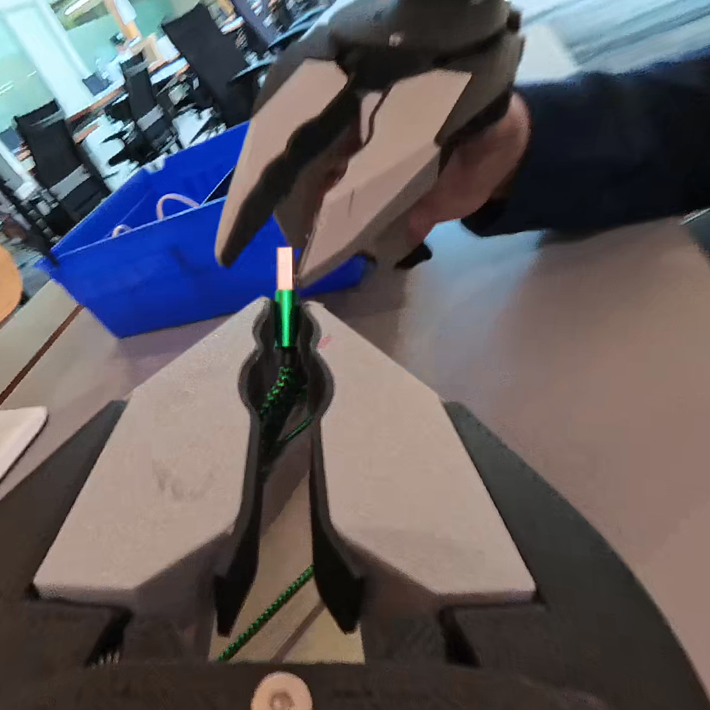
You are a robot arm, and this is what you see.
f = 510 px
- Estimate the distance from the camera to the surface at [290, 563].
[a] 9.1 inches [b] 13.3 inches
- [a]
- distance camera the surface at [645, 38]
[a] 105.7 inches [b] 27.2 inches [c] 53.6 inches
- [a]
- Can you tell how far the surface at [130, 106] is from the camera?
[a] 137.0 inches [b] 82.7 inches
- [a]
